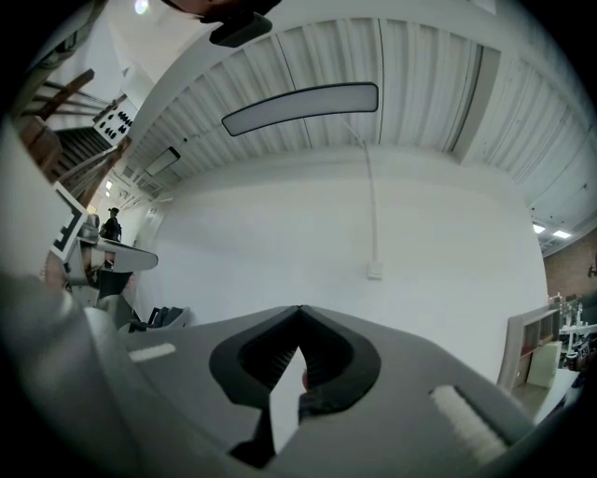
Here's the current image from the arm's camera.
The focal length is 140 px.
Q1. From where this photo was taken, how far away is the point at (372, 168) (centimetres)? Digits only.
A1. 102.4

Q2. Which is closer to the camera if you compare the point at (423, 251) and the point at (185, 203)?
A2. point at (423, 251)

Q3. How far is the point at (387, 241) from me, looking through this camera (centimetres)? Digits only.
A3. 77.5

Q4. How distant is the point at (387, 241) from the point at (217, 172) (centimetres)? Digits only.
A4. 214.4

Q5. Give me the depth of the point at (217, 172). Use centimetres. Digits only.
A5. 171.0

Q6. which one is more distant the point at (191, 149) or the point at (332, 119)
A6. point at (191, 149)

